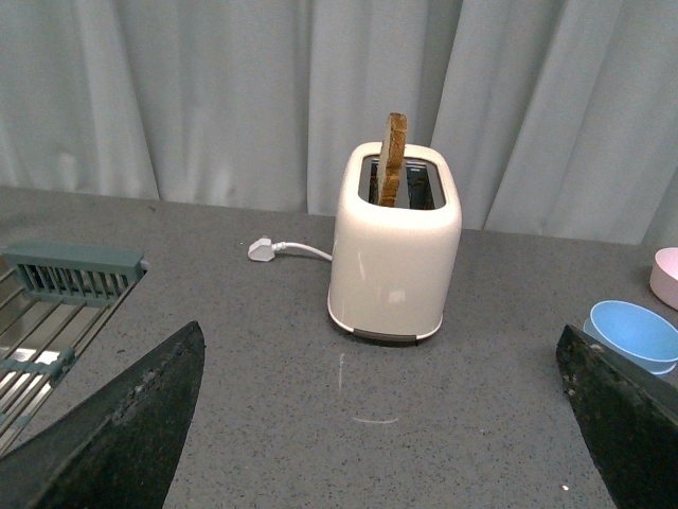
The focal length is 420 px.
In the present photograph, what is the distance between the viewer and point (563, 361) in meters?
0.098

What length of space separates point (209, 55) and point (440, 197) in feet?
1.392

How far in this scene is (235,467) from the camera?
0.365 m

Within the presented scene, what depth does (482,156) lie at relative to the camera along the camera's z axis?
674 mm

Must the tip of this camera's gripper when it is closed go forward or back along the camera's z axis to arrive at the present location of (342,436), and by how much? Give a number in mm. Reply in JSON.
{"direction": "forward", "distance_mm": 294}

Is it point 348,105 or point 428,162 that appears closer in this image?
point 428,162

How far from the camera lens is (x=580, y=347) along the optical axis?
0.091m

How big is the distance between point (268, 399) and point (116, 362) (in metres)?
0.177

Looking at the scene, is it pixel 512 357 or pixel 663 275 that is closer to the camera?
pixel 512 357

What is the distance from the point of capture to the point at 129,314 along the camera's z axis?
0.521 meters

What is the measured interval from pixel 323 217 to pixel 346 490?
0.476 meters

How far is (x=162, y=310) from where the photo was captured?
1.740 ft

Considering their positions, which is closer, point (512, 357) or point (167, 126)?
point (512, 357)

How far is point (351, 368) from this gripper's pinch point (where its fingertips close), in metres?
0.376

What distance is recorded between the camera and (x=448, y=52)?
605 millimetres

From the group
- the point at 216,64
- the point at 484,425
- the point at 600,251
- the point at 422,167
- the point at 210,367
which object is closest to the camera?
the point at 484,425

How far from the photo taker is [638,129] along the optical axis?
617 mm

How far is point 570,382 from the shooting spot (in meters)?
0.094

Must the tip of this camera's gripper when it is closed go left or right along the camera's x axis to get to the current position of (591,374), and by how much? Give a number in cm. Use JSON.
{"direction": "right", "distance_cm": 4.4}

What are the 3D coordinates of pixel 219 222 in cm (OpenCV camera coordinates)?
(-20.2, -6.6, 72.0)

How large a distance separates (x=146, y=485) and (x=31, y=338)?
1.906 feet

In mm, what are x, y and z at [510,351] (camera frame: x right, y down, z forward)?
(203, 107, 498)

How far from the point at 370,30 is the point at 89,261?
1.671ft

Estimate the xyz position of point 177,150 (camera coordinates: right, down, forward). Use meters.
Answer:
(-0.279, -0.192, 0.730)

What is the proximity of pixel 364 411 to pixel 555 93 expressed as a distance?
506 millimetres

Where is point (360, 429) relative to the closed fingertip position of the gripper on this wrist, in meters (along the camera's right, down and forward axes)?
(0.012, 0.140, 0.300)

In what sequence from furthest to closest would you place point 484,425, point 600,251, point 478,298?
point 600,251 > point 478,298 > point 484,425
